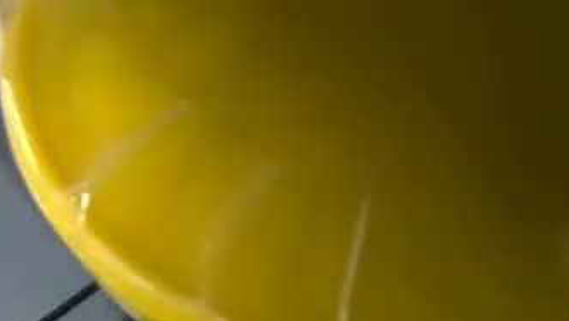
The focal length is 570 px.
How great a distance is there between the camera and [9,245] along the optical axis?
293mm

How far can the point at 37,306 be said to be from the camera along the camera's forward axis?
272 millimetres

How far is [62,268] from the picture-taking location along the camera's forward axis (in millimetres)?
284

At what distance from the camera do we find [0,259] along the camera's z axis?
288 mm

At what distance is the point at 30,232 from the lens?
29.8 centimetres

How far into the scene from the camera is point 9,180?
320mm

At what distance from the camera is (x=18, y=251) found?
0.292m
